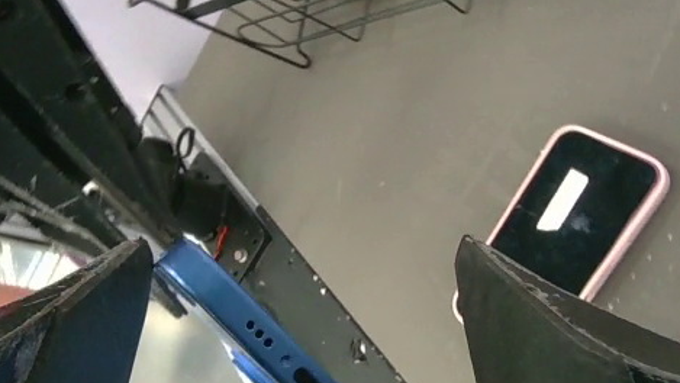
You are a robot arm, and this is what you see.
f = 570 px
Question: If they were exactly equal in size, which would fill more of the frame: the pink-rimmed phone at x=590, y=190 or the blue phone at x=268, y=357?
Answer: The blue phone.

Question: Viewed in portrait after a clockwise quarter-turn, does the pink-rimmed phone at x=590, y=190 lie toward the bottom or top?
Answer: Bottom.

Question: Tapping the pink-rimmed phone at x=590, y=190 on its left edge sends it which way, away from the centre or toward the centre of the image?
Answer: Away from the centre.

Question: Is the sign of range_to(the blue phone at x=268, y=357) minus range_to(the pink-rimmed phone at x=590, y=190) negative or positive?
Answer: Negative.

